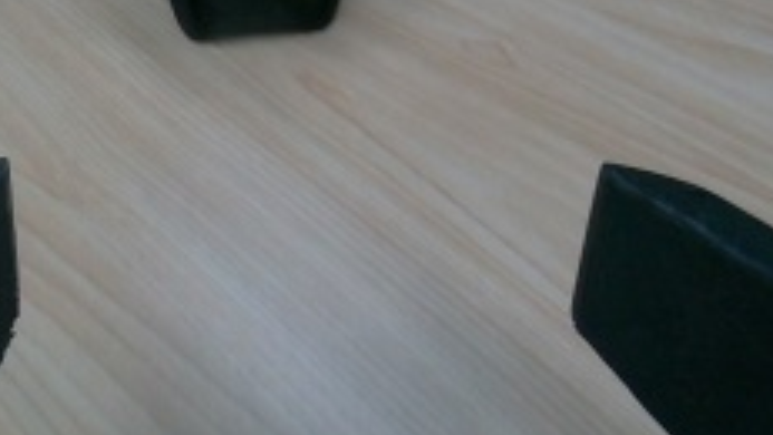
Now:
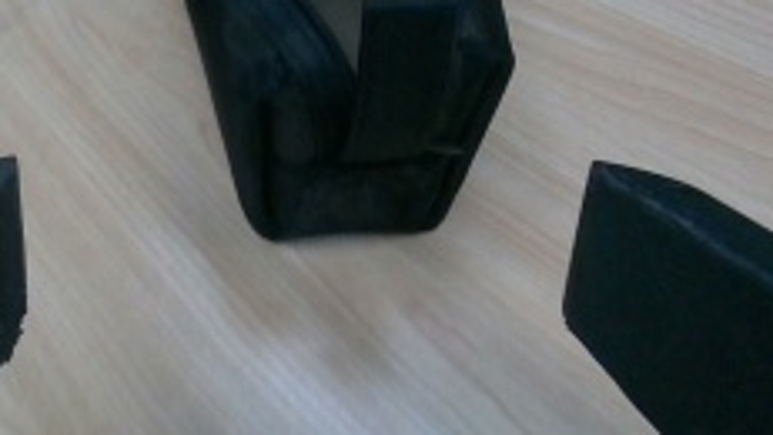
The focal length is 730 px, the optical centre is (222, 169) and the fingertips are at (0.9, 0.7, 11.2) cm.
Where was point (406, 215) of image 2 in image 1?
[300, 16]
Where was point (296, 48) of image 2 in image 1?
out of view
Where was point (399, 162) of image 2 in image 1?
out of view
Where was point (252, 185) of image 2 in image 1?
out of view
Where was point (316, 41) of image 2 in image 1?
out of view
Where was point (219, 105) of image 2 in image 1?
out of view
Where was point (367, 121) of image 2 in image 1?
out of view
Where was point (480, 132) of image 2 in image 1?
out of view
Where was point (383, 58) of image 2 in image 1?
out of view
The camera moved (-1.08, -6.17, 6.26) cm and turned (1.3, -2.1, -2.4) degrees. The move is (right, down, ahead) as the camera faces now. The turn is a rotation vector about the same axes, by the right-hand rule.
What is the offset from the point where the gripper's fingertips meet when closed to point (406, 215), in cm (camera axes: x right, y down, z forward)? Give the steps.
Same point in image 1: (300, 16)
Lens distortion: small
With the camera's turn undone = (300, 16) rotated by (-1.3, 2.1, 2.4) degrees = (333, 36)
Disparity in y = 36 - 215 = -179 px
Pixels from centre = 36 - 169 = -133 px
Depth = (focal length × move down - pixels from centre × move ahead) / disparity = (730 × (-6.17) - (-133) × 6.26) / (-179) = (-4504.1 - (-832.58)) / (-179) = -3671.52 / (-179) = 20.5 cm
Right of the camera = (x - centre x) × depth / focal length = (406 - 222) × 20.5 / 730 = 5.2 cm
Down from the camera = (y - centre y) × depth / focal length = (215 - 169) × 20.5 / 730 = 1.3 cm
From the fingertips = (right, down, depth) - fingertips = (5.2, 1.3, 20.5) - (0.9, 0.7, 11.2) = (4.3, 0.6, 9.3) cm
Between the fingers? no
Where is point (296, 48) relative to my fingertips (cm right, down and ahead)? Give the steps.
Same point in image 1: out of view, so can't triangulate
Depth ≈ 16.6 cm
Right of the camera = (x - centre x) × depth / focal length = (296 - 222) × 16.6 / 730 = 1.7 cm
Down from the camera = (y - centre y) × depth / focal length = (48 - 169) × 16.6 / 730 = -2.8 cm
From the fingertips = (right, down, depth) - fingertips = (1.7, -2.8, 16.6) - (0.9, 0.7, 11.2) = (0.8, -3.5, 5.4) cm
Between the fingers? no
